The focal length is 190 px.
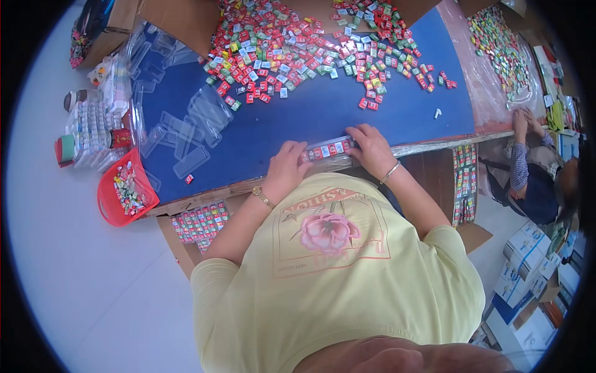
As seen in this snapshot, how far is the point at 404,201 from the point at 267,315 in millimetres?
317

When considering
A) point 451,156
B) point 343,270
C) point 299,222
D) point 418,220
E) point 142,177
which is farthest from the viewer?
point 142,177

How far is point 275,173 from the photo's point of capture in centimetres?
38.6

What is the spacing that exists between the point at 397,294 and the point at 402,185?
239mm

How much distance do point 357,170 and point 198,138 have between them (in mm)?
434

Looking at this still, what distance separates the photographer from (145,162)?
0.49m

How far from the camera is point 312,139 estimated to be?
45.0cm

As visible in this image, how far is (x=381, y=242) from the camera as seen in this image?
217 mm

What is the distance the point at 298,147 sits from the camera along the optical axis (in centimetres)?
42.4

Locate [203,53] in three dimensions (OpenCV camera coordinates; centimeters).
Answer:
(-24.5, -34.6, 35.2)

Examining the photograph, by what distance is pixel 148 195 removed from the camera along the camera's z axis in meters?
0.52

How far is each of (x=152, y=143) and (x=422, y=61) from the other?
0.85m

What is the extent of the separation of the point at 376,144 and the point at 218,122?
15.33 inches

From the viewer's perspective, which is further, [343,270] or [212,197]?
[212,197]

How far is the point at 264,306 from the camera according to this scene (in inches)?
7.05

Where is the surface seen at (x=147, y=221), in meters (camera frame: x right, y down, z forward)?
(-0.711, 0.151, 0.678)

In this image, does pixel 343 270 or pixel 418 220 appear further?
pixel 418 220

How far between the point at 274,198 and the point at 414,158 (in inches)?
22.44

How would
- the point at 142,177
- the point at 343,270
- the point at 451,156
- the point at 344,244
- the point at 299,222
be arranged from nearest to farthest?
the point at 343,270 → the point at 344,244 → the point at 299,222 → the point at 451,156 → the point at 142,177

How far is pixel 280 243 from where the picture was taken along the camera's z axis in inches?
9.56

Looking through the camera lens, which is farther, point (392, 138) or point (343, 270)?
point (392, 138)

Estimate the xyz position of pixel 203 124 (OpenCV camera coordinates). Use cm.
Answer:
(-26.0, -17.6, 45.0)

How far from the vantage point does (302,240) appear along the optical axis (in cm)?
24.0
